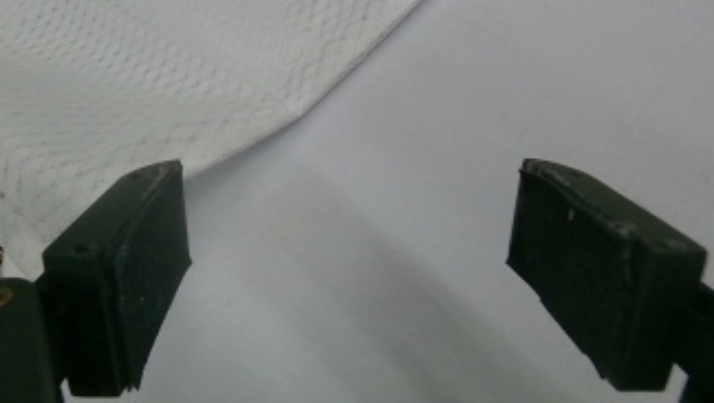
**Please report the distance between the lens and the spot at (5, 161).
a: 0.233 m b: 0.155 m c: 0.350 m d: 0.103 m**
b

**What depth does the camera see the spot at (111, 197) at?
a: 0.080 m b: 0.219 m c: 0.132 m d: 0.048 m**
a

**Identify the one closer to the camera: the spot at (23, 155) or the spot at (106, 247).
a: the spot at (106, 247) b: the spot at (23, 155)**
a

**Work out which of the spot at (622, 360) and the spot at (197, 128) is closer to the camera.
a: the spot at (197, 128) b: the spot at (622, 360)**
b

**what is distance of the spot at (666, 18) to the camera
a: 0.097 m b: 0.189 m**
b

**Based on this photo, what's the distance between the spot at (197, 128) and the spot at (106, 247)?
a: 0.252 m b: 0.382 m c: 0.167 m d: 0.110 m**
d

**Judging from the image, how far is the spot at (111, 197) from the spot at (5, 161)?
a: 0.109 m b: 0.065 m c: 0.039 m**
a

